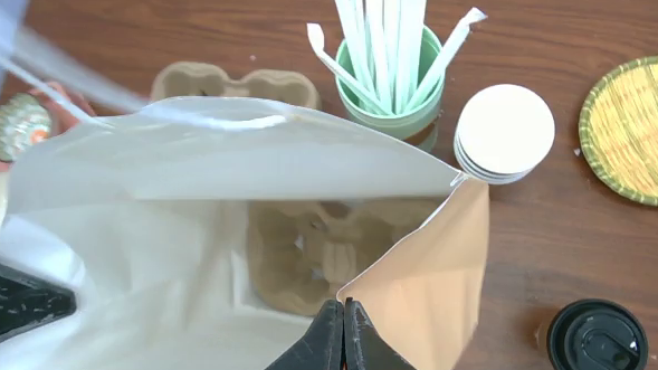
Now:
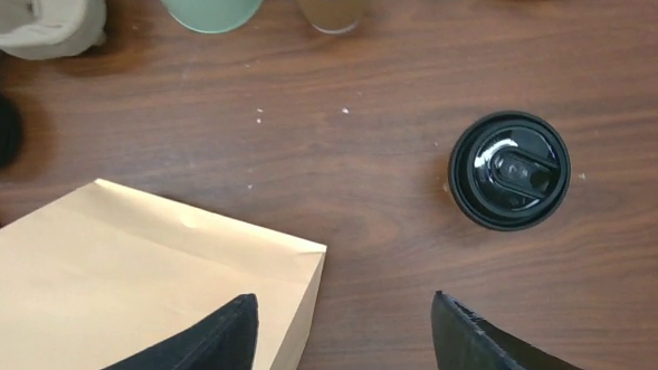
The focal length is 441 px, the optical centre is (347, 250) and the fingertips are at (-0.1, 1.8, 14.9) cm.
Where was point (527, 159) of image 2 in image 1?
[615, 342]
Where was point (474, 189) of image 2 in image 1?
[566, 352]
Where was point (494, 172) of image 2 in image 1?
[585, 344]
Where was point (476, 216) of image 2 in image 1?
out of view
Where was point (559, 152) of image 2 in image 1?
[641, 345]
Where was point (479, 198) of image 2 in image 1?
[569, 360]
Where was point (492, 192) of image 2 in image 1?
[580, 359]
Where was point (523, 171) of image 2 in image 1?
[609, 350]
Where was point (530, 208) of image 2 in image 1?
out of view
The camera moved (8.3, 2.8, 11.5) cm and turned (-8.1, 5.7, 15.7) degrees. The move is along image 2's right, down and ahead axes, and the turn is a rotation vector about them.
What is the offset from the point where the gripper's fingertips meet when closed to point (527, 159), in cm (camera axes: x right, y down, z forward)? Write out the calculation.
Match in image 1: (615, 342)
Lens distortion: small
With the camera's turn undone = (615, 342) rotated by (8.1, -5.7, -15.7) degrees = (562, 211)
Shift in y = 211 - 159 = 52 px
Pixels from centre = 211 - 250 = -39 px
Depth = (focal length * move down - pixels from centre * move ahead) / shift = (441 * 2.8 - (-39) * 11.5) / 52 = (1234.8 - (-448.5)) / 52 = 1683.3 / 52 = 32.4 cm
Right of the camera = (x - centre x) * depth / focal length = (527 - 347) * 32.4 / 441 = 13.2 cm
Down from the camera = (y - centre y) * depth / focal length = (159 - 250) * 32.4 / 441 = -6.7 cm
From the fingertips = (right, down, depth) - fingertips = (13.2, -6.7, 32.4) - (-0.1, 1.8, 14.9) = (13.3, -8.5, 17.5) cm
Would closing now pinch that exact spot? no
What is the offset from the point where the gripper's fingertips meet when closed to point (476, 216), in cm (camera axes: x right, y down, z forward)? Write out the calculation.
Match in image 1: out of view, so can't triangulate
Estimated depth ≈ 32.8 cm
Right of the camera = (x - centre x) * depth / focal length = (476 - 347) * 32.8 / 441 = 9.6 cm
Down from the camera = (y - centre y) * depth / focal length = (216 - 250) * 32.8 / 441 = -2.5 cm
From the fingertips = (right, down, depth) - fingertips = (9.6, -2.5, 32.8) - (-0.1, 1.8, 14.9) = (9.7, -4.3, 17.9) cm
Would closing now pinch that exact spot? no
